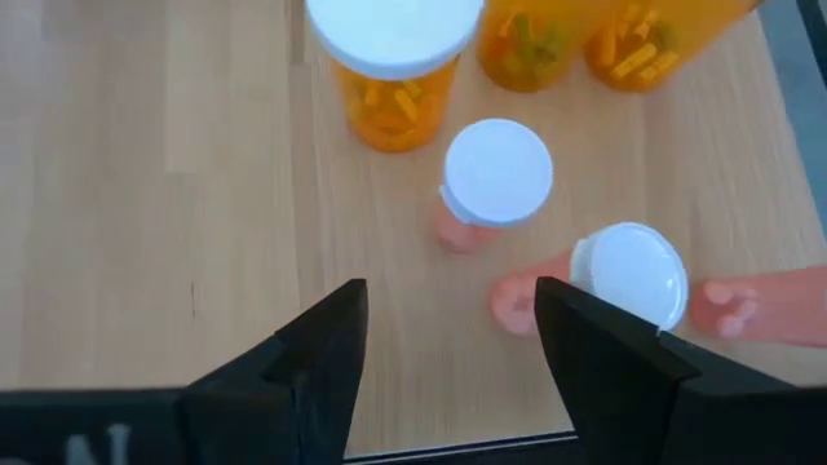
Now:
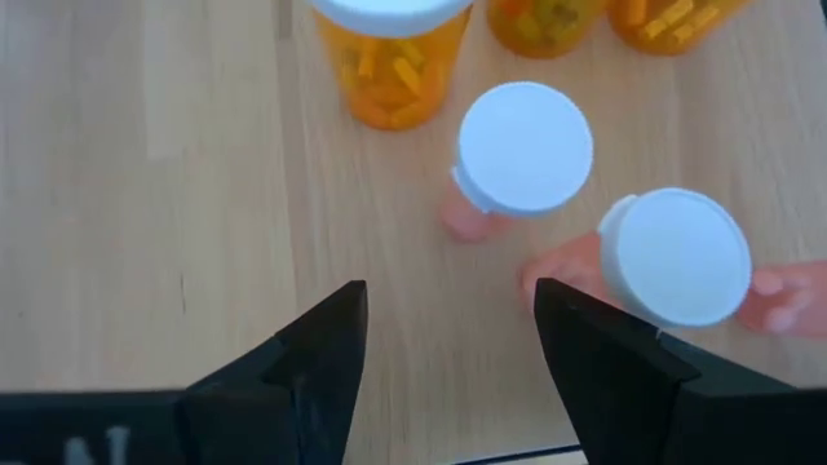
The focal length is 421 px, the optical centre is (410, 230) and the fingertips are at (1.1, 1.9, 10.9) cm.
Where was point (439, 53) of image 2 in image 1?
[434, 88]
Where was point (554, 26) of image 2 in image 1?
[536, 65]
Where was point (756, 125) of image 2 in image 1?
[713, 158]
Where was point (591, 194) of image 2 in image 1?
[559, 217]
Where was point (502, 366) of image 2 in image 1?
[483, 367]
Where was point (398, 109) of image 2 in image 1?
[398, 134]
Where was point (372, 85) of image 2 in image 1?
[376, 113]
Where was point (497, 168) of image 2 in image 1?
[476, 188]
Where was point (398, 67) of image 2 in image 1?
[399, 98]
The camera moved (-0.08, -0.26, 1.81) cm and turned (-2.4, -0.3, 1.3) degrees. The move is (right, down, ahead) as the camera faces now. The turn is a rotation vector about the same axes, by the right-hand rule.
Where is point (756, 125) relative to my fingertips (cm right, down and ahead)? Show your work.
In image 1: (713, 158)
Lens distortion: small
Corrected for the turn = (713, 158) rotated by (2.4, 0.3, -1.3) degrees = (717, 132)
Shift in x = 717 - 756 = -39 px
Pixels from centre = 717 - 410 = 307 px
Depth = (focal length * move right - pixels from centre * move ahead) / shift = (421 * (-0.08) - 307 * 1.81) / (-39) = (-33.68 - 555.67) / (-39) = -589.35 / (-39) = 15.1 cm
Right of the camera ≈ 12.6 cm
Down from the camera ≈ -3.8 cm
From the fingertips = (right, down, depth) - fingertips = (12.6, -3.8, 15.1) - (1.1, 1.9, 10.9) = (11.5, -5.7, 4.2) cm
Is that point where the fingertips would close? no
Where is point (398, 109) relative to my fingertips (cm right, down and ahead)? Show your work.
In image 1: (398, 134)
Lens distortion: small
Corrected for the turn = (398, 134) rotated by (2.4, 0.3, -1.3) degrees = (398, 116)
Shift in y = 116 - 109 = 7 px, too small to triangulate
Depth ≈ 13.1 cm
Right of the camera = (x - centre x) * depth / focal length = (398 - 410) * 13.1 / 421 = -0.4 cm
Down from the camera = (y - centre y) * depth / focal length = (109 - 230) * 13.1 / 421 = -3.8 cm
From the fingertips = (right, down, depth) - fingertips = (-0.4, -3.8, 13.1) - (1.1, 1.9, 10.9) = (-1.5, -5.7, 2.2) cm
Is that point where the fingertips would close? no
